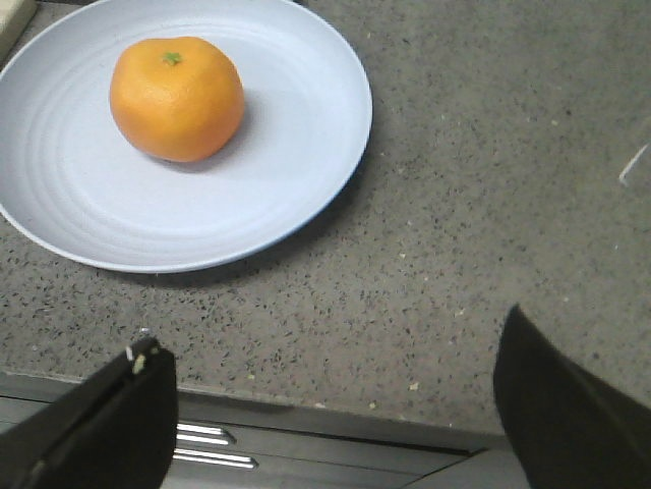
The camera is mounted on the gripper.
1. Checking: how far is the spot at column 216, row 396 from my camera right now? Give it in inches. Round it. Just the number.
10
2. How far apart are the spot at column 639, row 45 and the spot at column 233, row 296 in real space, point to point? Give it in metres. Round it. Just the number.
0.35
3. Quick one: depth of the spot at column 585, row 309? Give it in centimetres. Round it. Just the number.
27
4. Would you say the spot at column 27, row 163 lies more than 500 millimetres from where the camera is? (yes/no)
No.
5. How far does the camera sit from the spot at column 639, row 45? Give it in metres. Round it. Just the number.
0.38
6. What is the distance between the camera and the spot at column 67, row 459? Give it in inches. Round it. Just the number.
3
